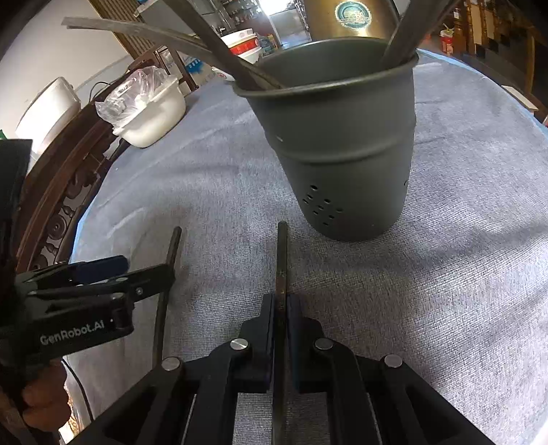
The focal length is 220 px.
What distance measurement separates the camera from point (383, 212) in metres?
0.11

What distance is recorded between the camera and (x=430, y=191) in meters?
0.13

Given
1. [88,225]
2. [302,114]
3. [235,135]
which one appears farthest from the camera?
[88,225]

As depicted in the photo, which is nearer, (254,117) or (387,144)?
(387,144)

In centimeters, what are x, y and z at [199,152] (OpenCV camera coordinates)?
(-10.0, -9.6, 27.8)

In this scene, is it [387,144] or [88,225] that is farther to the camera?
[88,225]

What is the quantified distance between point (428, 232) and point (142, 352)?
9.31 inches

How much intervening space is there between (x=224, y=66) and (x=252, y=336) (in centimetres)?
11.3

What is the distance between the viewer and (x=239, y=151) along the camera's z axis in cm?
23.7

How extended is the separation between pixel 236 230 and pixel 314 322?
0.10 meters

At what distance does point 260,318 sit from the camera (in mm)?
93

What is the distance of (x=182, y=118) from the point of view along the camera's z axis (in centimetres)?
41.7

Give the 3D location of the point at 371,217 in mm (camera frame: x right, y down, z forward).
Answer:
(52, -4, 111)

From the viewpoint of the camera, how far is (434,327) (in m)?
0.09

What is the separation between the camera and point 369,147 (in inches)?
2.90

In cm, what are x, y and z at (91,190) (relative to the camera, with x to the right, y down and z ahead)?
(-48.3, -9.8, 44.2)

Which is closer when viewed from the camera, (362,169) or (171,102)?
(362,169)

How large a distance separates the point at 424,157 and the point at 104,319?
0.766 feet

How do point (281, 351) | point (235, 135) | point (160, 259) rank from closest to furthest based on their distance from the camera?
point (281, 351), point (160, 259), point (235, 135)

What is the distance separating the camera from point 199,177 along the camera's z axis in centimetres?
24.0

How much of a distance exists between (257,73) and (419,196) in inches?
5.01

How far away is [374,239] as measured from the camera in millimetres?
128

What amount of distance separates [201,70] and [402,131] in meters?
2.26
